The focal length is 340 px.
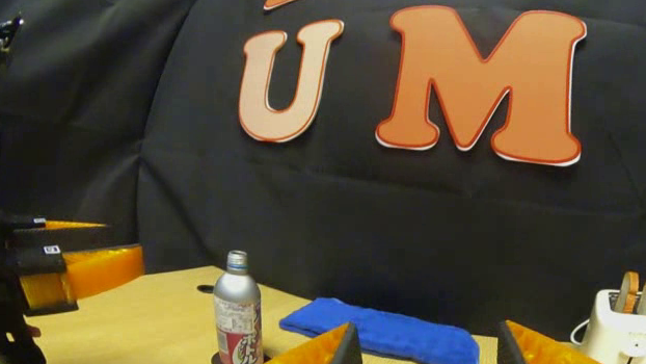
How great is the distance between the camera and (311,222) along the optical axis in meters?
0.710

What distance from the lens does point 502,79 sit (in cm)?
47.8

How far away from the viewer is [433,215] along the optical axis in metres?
0.569

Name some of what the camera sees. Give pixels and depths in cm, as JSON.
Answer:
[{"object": "bottle", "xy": [237, 314], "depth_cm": 37.3}, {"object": "folded blue towel", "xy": [380, 332], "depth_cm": 53.5}, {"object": "white toaster", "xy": [629, 330], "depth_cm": 21.9}]

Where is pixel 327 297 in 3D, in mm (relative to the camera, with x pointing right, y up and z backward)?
(-2, -288, -700)

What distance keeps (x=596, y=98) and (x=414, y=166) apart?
35.2cm

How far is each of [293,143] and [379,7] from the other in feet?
1.259

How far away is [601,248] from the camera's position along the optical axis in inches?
15.31

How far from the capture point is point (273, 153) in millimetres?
767

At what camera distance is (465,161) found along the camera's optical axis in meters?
0.530

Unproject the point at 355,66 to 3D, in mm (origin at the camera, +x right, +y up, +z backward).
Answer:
(56, 268, -645)

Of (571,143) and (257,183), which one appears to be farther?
(257,183)

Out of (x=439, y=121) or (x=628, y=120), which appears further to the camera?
(x=439, y=121)

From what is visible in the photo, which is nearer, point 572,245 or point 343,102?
point 572,245

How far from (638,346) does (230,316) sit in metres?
0.488

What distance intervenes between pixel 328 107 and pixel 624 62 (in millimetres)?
575

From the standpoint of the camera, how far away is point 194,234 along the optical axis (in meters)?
0.913

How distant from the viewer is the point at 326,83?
0.686 m
